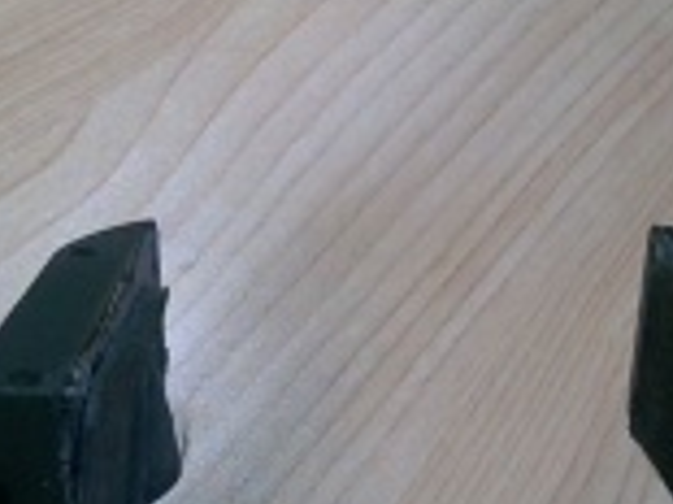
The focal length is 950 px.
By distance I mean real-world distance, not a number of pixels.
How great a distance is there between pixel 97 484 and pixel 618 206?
0.470 feet

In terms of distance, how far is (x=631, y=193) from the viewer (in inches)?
7.72

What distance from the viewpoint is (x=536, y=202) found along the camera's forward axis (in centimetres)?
18.9

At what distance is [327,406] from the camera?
0.514 feet

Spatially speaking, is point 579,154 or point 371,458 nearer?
point 371,458

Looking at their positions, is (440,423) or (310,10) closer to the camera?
(440,423)

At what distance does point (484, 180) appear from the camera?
0.620 ft

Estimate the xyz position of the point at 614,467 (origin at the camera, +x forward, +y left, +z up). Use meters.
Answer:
(0.163, -0.048, -0.037)

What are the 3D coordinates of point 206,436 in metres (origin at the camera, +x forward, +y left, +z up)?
(0.149, 0.021, -0.030)

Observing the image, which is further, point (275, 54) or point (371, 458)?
point (275, 54)

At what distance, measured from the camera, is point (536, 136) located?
0.198 m

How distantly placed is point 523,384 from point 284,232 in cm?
5.1

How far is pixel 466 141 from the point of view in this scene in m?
0.193

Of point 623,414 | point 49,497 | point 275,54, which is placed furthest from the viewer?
point 275,54

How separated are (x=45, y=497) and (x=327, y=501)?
83mm

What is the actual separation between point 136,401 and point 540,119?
0.136 meters

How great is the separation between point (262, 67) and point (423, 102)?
0.110ft

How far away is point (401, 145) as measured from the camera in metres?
0.189

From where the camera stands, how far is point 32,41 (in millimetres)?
181

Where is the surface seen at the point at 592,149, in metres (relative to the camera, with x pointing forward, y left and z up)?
(0.200, -0.053, 0.021)

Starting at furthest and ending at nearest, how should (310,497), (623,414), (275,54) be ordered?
(275,54), (623,414), (310,497)

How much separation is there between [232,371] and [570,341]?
0.063m

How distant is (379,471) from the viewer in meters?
0.153
